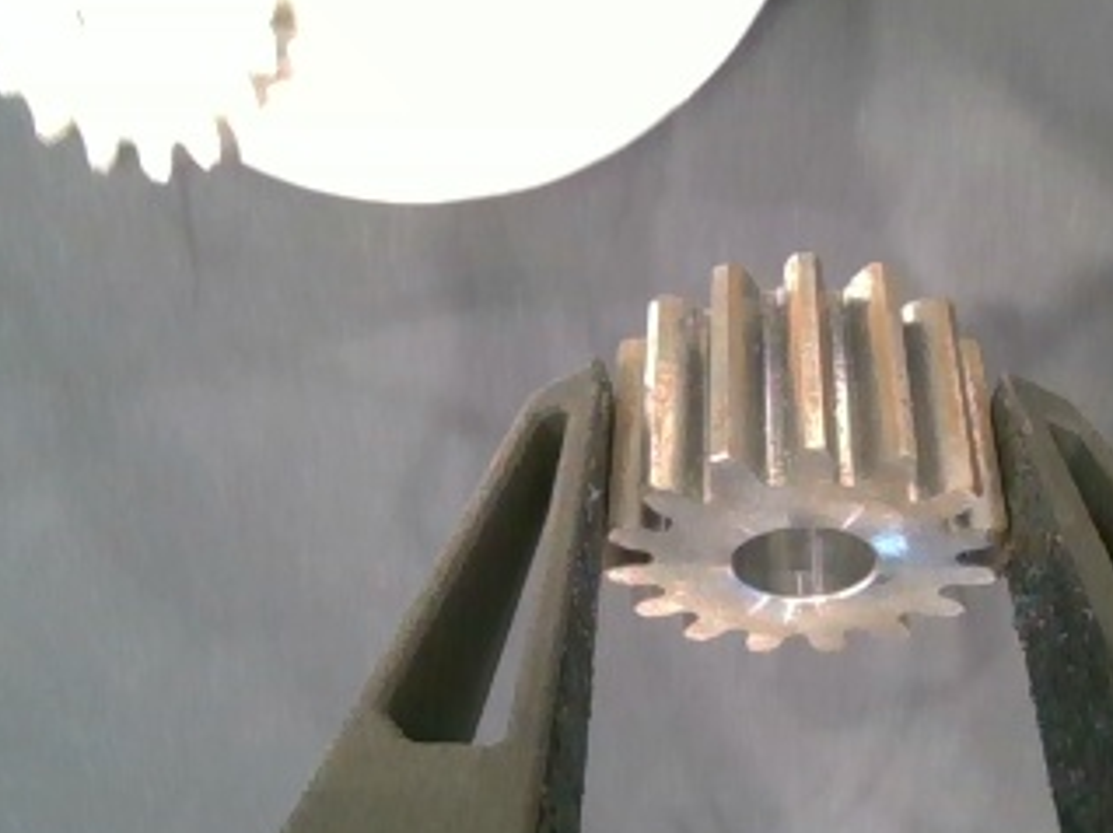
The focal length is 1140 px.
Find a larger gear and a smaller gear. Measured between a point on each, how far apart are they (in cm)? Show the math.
Larger gear: pixel (810, 512), depth ≈ 11.0 cm
Smaller gear: pixel (124, 19), depth ≈ 15.9 cm
Gap across the image ≈ 11.3 cm
Depth gap = 15.9 - 11.0 = 4.9 cm
Total distance = √(gap across the image² + depth gap²) = √(11.3² + 4.9²) = 12.3 cm
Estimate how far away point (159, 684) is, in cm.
23.7
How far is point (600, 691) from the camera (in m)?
0.245
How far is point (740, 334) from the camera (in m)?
0.113
